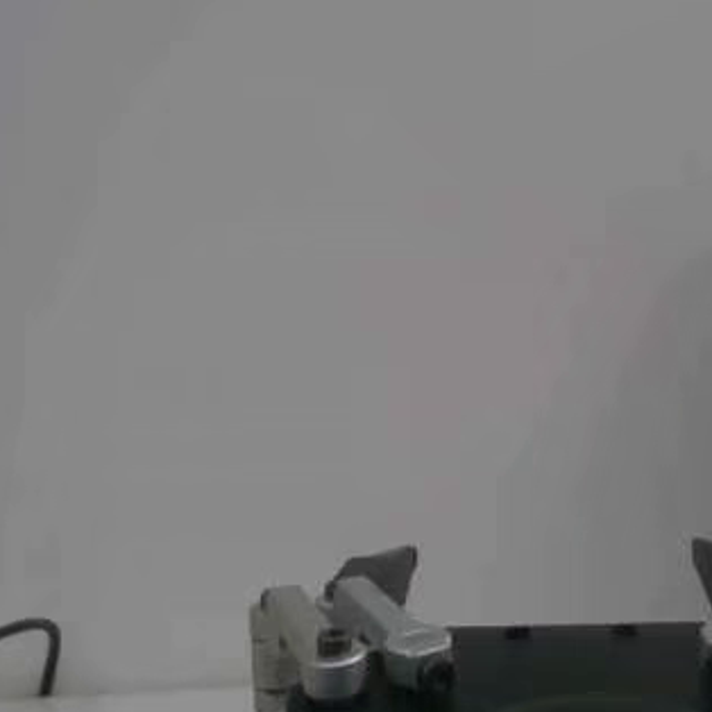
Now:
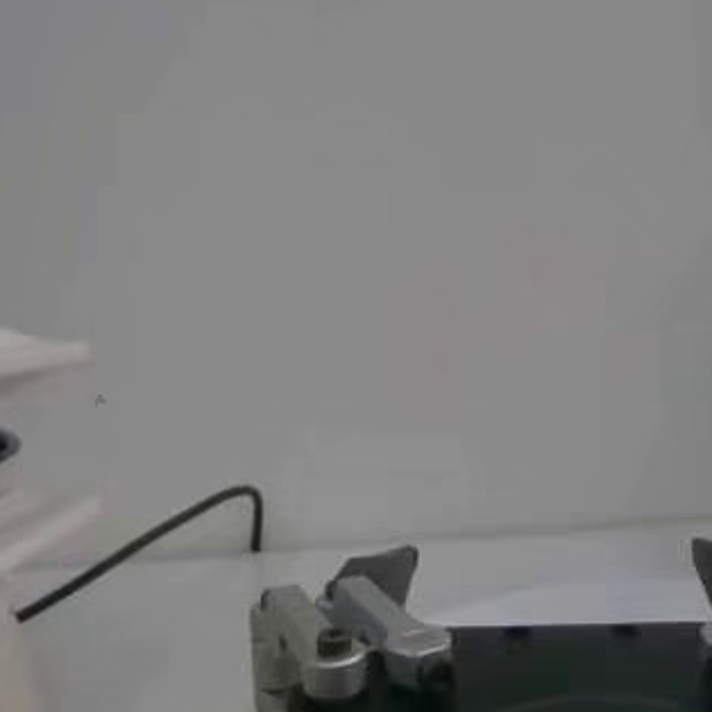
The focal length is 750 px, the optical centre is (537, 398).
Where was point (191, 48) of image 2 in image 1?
[49, 162]
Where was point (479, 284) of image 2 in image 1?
[327, 417]
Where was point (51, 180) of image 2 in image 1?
out of view
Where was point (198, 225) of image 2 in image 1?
[30, 336]
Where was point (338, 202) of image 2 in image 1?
[188, 325]
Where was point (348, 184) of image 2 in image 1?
[199, 308]
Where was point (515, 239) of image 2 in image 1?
[368, 375]
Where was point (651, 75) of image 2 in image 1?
[510, 234]
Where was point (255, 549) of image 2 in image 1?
[43, 693]
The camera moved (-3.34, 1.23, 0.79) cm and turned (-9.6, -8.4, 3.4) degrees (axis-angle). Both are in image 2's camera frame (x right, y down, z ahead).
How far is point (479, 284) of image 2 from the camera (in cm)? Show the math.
In image 1: (327, 417)
Lens distortion: small
Corrected for the turn = (327, 417) rotated by (9.6, 8.4, -3.4) degrees = (438, 301)
Parallax in x = 438 - 479 = -41 px
Pixels from centre = 438 - 537 = -99 px
Depth = (focal length · move right - pixels from centre · move ahead) / parallax = (750 · (-3.34) - (-99) · 0.79) / (-41) = (-2505 - (-78.21)) / (-41) = -2426.79 / (-41) = 59.2 cm
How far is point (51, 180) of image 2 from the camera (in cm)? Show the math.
In image 1: out of view, so can't triangulate
Depth ≈ 54.5 cm
